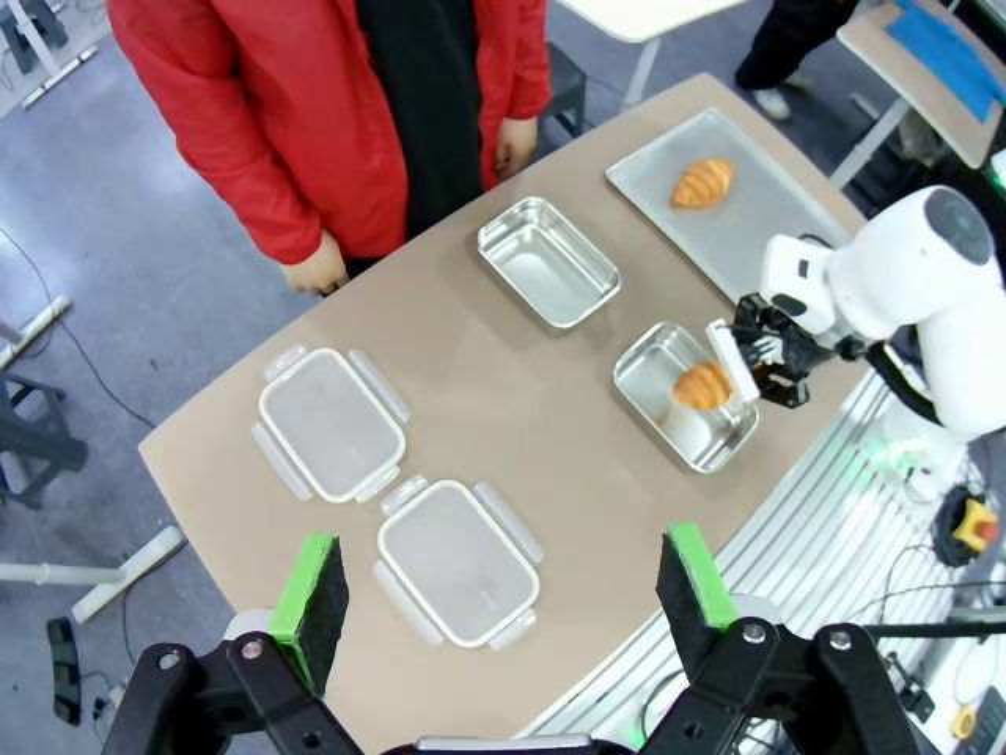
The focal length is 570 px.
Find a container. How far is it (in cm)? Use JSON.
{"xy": [543, 260], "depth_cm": 79.8}
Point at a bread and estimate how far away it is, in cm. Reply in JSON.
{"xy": [703, 184], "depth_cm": 82.5}
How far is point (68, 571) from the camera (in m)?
1.06
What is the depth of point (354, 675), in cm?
61.1
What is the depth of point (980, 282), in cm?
32.1
